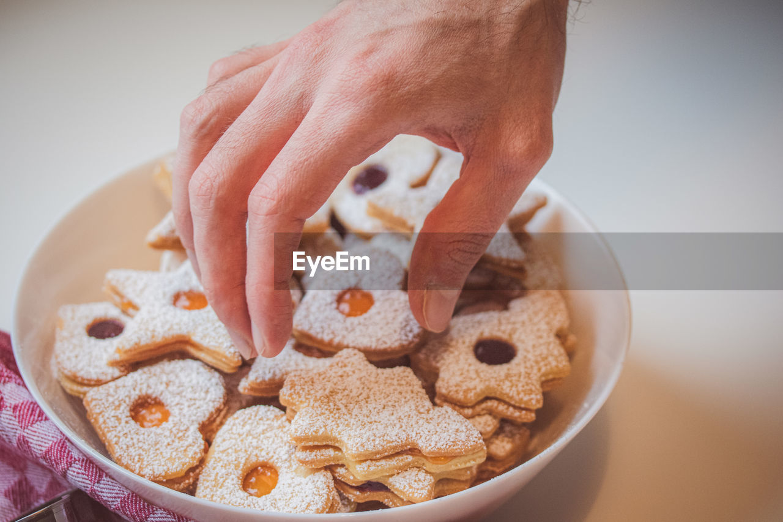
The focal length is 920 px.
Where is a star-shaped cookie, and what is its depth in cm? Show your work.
Position in the image: (168, 318)
Edge pixels: (104, 281), (240, 359)
Size in the image = sqrt((240 - 104)^2 + (359 - 281)^2) = 157 px
Physical size: about 5.8 cm
Distance = focal length * physical size / size in the image = 920 * 5.8 / 157 = 34.0 cm
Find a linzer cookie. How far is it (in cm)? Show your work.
Position in the image: (377, 415)
Edge pixels: (282, 387), (484, 450)
Size in the image = sqrt((484 - 282)^2 + (450 - 387)^2) = 212 px
Physical size: about 6.8 cm
Distance = focal length * physical size / size in the image = 920 * 6.8 / 212 = 29.5 cm
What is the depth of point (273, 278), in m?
0.288
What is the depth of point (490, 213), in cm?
29.3
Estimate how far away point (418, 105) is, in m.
0.281
